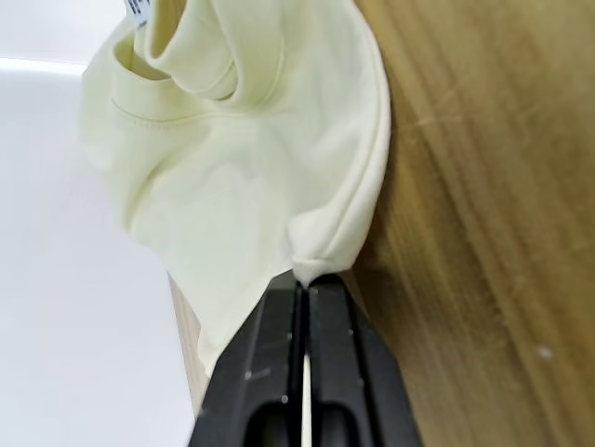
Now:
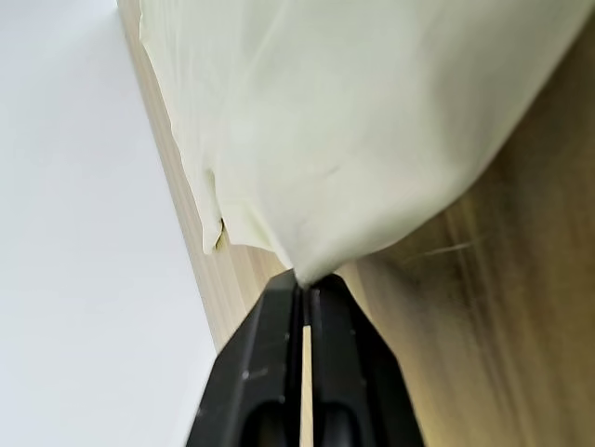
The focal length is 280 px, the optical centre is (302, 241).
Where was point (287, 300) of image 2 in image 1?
on the gripper
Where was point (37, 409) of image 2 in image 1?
out of view
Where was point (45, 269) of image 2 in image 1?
[20, 376]
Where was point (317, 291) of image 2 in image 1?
on the gripper
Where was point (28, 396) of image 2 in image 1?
out of view
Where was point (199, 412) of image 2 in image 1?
on the gripper
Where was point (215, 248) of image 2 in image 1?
hidden
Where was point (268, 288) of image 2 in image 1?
on the gripper
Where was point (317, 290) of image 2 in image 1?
on the gripper
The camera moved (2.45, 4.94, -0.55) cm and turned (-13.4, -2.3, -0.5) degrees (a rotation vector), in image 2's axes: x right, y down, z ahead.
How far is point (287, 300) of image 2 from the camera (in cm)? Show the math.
In image 1: it moves with the camera, so can't triangulate
Depth by eye ≈ 7.2 cm
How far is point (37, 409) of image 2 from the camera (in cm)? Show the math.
In image 1: out of view, so can't triangulate
Depth by eye ≈ 45.5 cm
